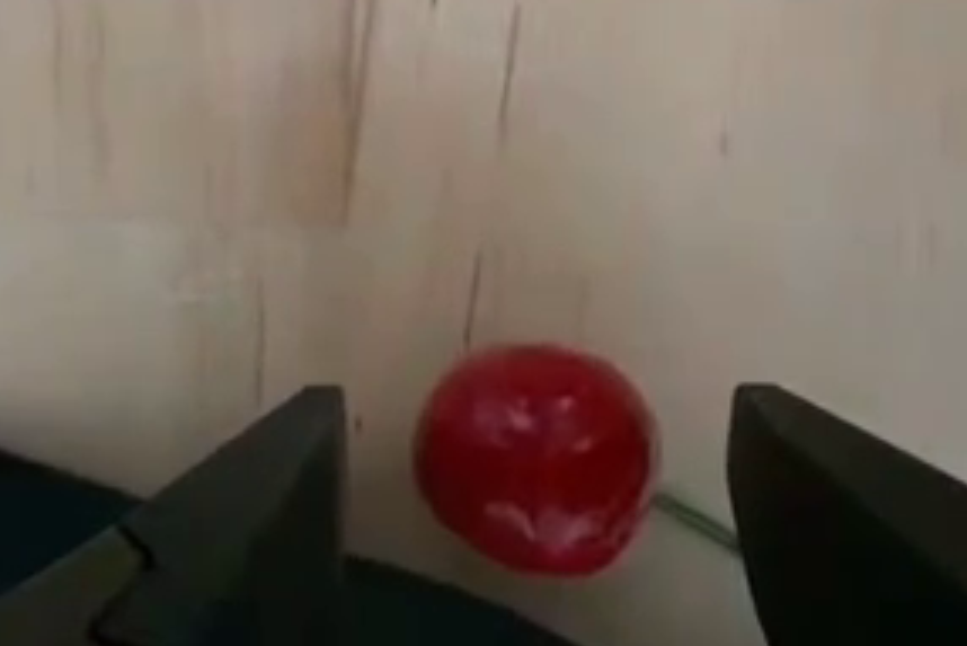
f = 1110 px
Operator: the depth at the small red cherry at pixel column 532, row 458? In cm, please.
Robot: It's about 10.7 centimeters away.
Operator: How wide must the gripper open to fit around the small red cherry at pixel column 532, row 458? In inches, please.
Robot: Approximately 1.0 inches.
